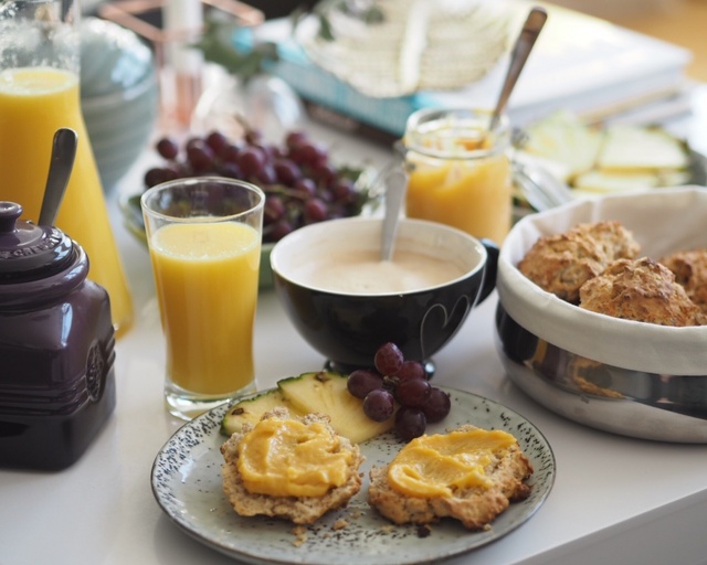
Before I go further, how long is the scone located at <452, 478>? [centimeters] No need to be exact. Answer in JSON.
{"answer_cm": 8}

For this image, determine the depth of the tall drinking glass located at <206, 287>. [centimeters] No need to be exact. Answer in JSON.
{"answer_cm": 82}

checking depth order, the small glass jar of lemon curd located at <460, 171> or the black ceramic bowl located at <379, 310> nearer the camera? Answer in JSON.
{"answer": "black ceramic bowl"}

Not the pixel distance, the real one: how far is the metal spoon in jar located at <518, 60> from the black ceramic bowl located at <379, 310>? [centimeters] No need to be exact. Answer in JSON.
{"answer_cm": 24}

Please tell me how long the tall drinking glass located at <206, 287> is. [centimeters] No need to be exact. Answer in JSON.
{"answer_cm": 13}

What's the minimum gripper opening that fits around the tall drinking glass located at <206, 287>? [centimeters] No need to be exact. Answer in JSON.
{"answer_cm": 6}

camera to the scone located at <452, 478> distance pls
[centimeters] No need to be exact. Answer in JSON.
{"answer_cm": 74}

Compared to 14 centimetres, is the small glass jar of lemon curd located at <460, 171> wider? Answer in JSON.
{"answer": false}

